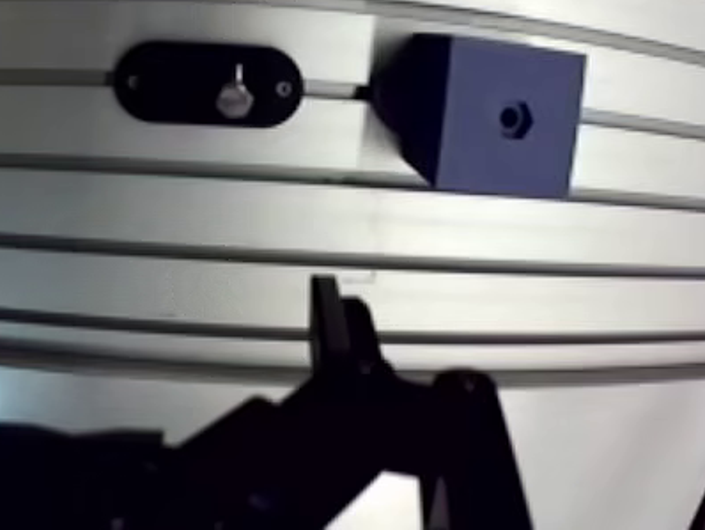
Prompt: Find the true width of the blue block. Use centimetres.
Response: about 7.5 centimetres

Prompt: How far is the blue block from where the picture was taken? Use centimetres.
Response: about 31.2 centimetres

